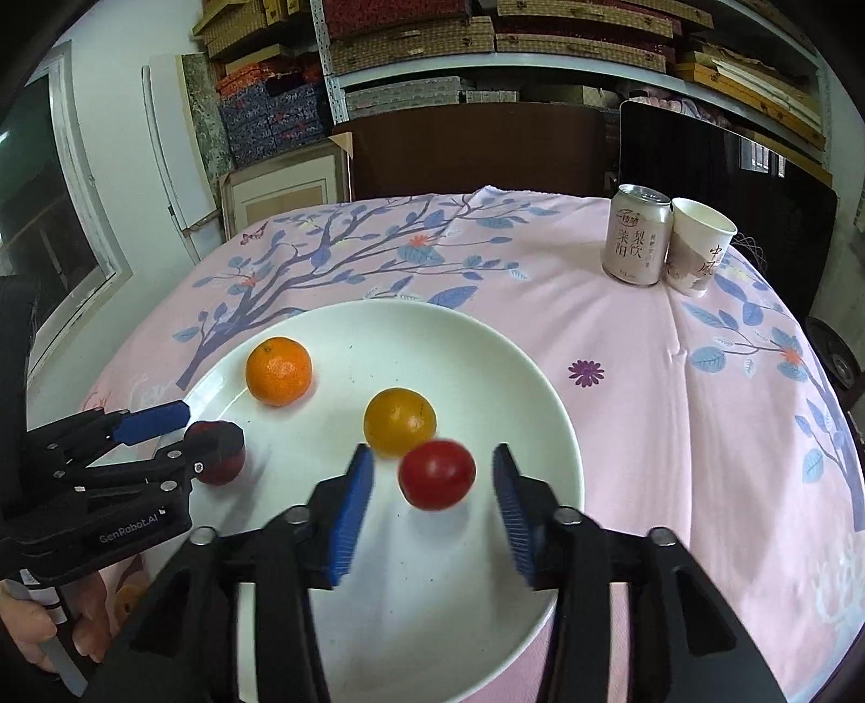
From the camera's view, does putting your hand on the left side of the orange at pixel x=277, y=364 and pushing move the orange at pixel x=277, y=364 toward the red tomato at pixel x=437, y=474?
yes
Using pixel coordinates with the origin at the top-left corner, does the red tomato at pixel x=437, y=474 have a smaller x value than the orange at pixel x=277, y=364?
no
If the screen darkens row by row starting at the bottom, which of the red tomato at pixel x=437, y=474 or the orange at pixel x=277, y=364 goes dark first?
the red tomato
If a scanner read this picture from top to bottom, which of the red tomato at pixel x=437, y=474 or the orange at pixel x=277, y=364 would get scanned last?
the red tomato
